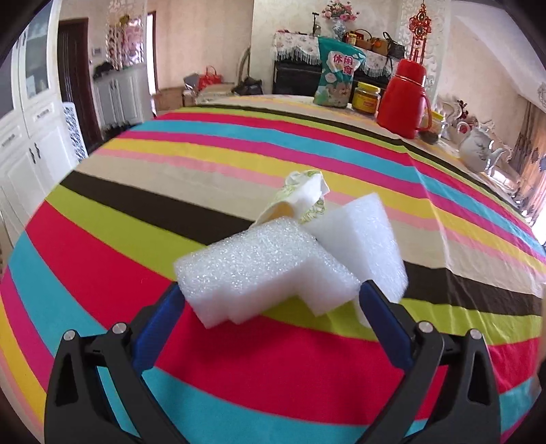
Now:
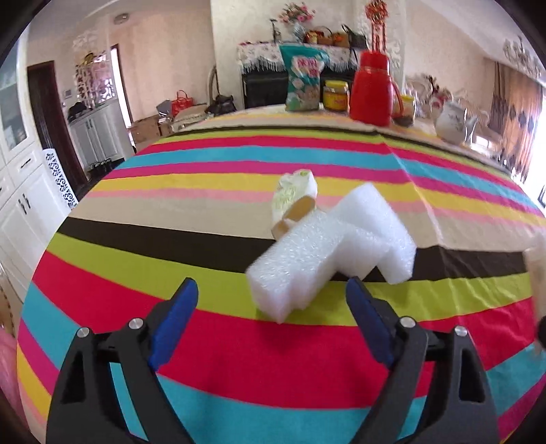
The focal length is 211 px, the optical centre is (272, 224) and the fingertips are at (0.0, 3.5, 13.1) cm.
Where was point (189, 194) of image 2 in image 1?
[199, 166]
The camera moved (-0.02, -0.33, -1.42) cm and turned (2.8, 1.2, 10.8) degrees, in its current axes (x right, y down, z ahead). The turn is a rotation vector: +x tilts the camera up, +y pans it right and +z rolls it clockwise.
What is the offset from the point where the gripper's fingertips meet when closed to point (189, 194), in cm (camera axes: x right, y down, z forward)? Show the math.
In image 1: (199, 166)
Lens distortion: small
With the camera's turn undone = (199, 166) rotated by (-2.8, -1.2, -10.8) degrees = (186, 191)
Disparity in x = 186 − 189 = -3 px, too small to triangulate
Depth by eye ≈ 28.3 cm
Right of the camera ≈ -11.8 cm
Down from the camera ≈ -4.3 cm
Offset = (right, down, depth) − fingertips = (-11.8, -4.3, 28.3) − (0.0, 3.5, 13.1) = (-11.8, -7.8, 15.2) cm
Between the fingers? no
